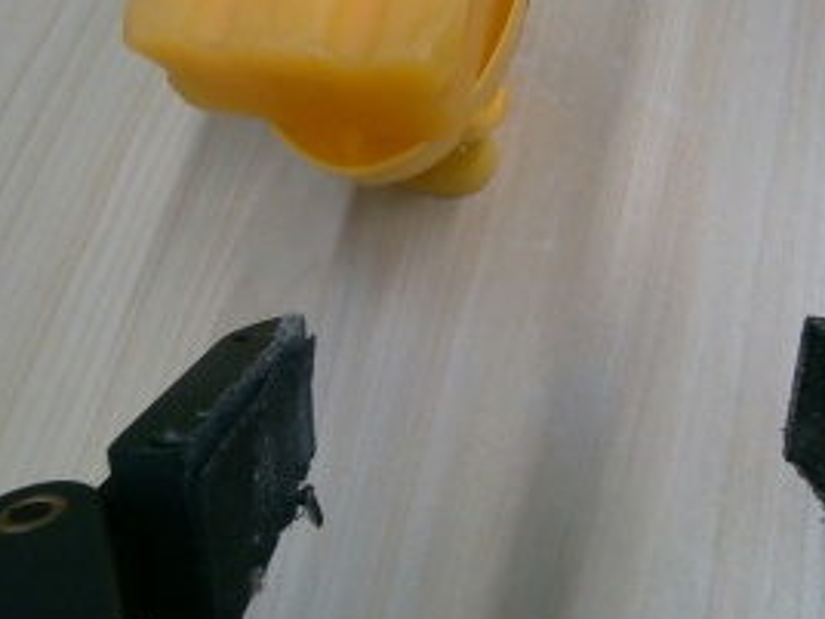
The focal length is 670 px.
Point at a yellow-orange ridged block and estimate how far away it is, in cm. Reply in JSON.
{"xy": [346, 41], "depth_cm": 12.9}
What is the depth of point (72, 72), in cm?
24.3
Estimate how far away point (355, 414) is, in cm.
19.6
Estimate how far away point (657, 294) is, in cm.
19.7
